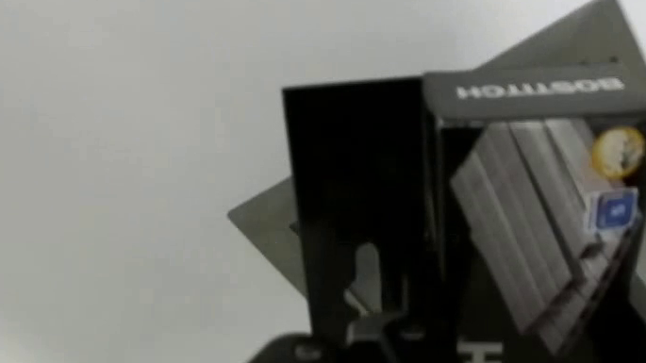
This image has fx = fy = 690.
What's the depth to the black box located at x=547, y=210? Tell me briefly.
Looks like 5.1 inches.
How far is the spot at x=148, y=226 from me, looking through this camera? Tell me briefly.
11.4 inches.
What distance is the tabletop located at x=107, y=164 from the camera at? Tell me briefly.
Close to 10.8 inches.
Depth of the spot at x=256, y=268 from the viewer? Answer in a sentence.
Its depth is about 11.7 inches.
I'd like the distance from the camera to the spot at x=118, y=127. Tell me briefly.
10.4 inches from the camera.
